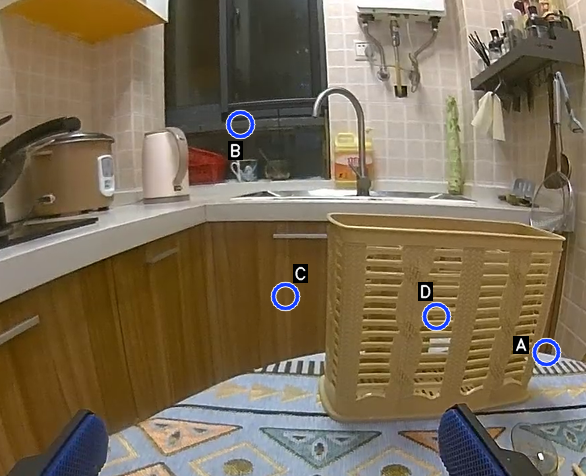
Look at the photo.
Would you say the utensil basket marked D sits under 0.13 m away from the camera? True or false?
false
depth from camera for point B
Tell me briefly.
It's about 1.712 m away.
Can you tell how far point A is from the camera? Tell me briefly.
1.055 m or so.
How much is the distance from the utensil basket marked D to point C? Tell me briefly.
About 0.875 m.
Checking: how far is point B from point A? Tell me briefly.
Looks like 1.438 m.
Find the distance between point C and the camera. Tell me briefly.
Point C sits about 1.138 m away.
